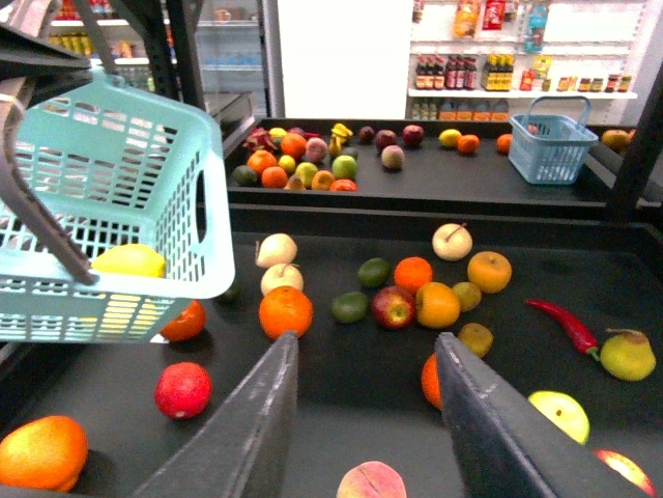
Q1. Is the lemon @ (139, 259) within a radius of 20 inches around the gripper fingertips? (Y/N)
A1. Y

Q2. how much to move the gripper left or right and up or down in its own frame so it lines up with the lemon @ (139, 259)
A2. left: 8.6 inches; down: 6.3 inches

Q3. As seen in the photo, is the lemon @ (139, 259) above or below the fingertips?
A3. above

